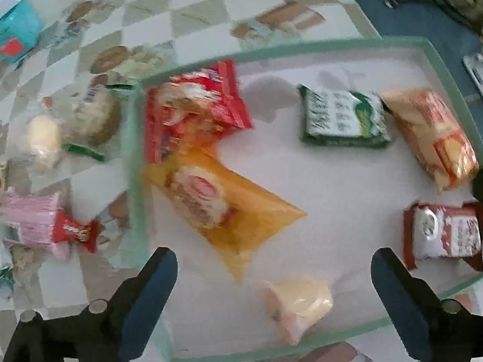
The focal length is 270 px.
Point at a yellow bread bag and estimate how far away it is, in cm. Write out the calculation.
Position in the image: (235, 213)
Edges: (172, 153), (264, 241)
Size in the image = sqrt((264 - 172)^2 + (241 - 153)^2) = 127 px
Actual size ≈ 8.2 cm
Depth = focal length * actual size / size in the image = 270 * 8.2 / 127 = 17.4 cm
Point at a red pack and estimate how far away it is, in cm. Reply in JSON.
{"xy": [198, 107], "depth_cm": 18.7}
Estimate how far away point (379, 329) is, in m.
0.177
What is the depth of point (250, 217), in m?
0.161
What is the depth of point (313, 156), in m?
0.216
